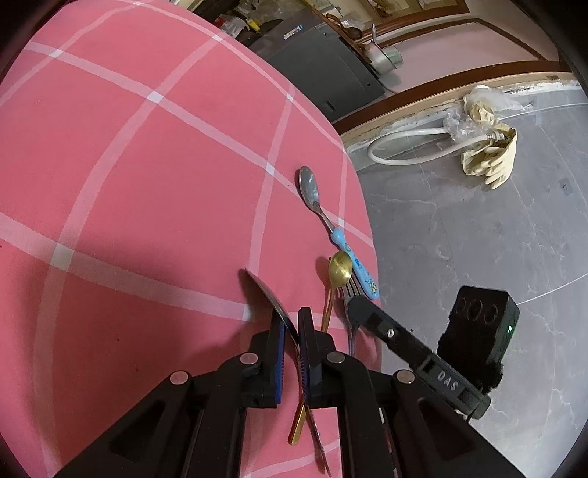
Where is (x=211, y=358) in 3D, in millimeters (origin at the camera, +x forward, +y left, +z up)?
(95, 37, -48)

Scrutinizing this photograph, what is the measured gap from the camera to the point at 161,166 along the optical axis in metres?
0.10

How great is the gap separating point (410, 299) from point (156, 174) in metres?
0.64

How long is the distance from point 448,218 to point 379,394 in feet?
2.19

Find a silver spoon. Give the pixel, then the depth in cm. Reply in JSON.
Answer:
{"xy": [281, 310], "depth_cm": 12.1}

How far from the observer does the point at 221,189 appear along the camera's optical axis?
0.12 meters

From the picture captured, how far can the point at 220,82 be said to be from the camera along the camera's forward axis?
12.9cm

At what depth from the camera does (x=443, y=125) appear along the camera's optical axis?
46.5 centimetres

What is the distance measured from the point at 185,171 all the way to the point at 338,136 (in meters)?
0.23

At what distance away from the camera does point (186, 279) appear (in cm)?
9.7

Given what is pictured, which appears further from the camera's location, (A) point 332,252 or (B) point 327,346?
(A) point 332,252

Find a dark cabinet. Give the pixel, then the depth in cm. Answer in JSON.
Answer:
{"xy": [323, 74], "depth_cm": 74.3}

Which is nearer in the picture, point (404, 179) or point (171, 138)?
point (171, 138)

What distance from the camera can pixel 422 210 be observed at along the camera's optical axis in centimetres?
60.5

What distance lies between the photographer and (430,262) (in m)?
0.56

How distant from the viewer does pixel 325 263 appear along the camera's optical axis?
184mm

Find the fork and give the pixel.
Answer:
(351, 294)

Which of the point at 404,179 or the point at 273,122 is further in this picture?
the point at 404,179

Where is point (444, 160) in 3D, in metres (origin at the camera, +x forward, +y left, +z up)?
(0.576, -0.513, 0.321)

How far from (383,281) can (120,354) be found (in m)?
0.67
